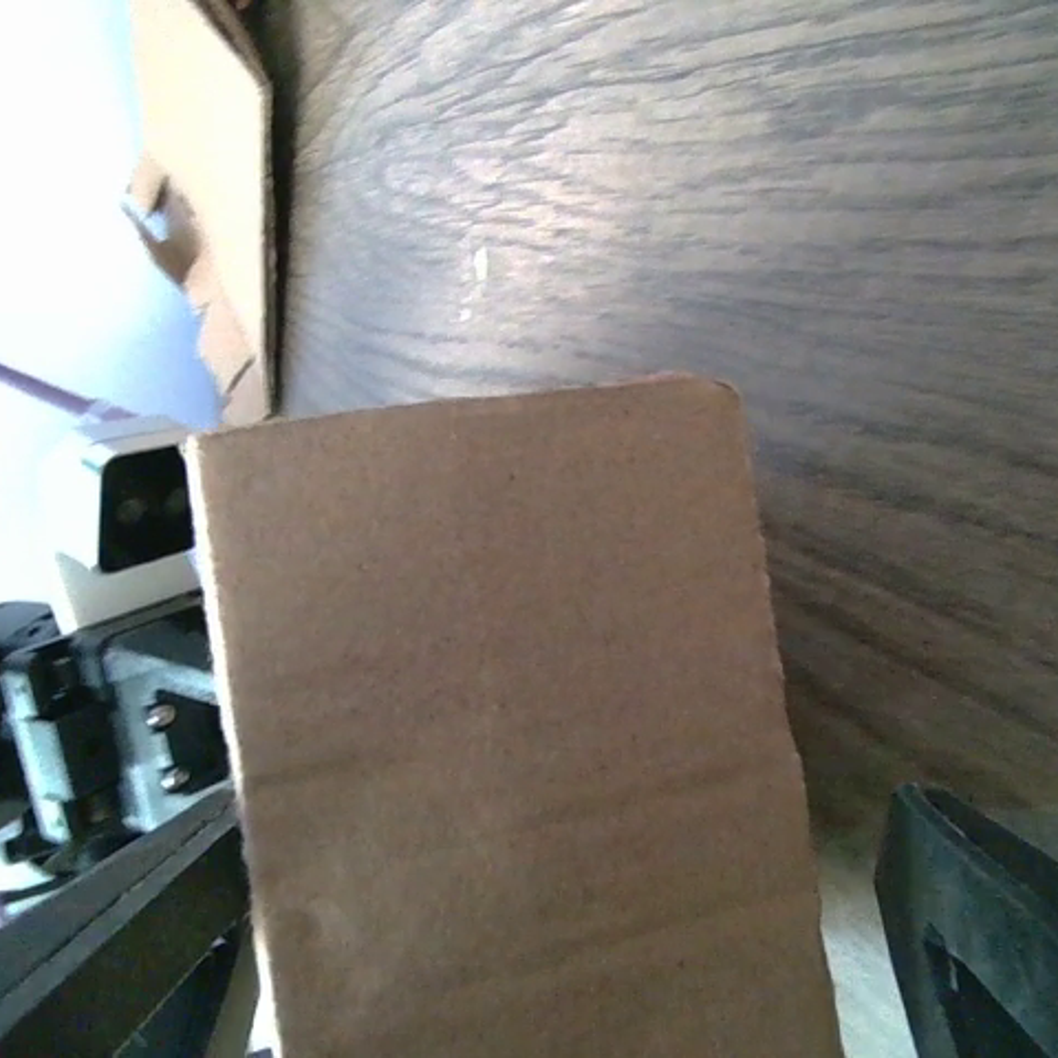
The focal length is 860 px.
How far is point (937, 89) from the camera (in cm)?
11.6
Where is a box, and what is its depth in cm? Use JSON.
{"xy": [508, 730], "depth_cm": 7.6}
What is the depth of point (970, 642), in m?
0.122
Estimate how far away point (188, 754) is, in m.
0.267
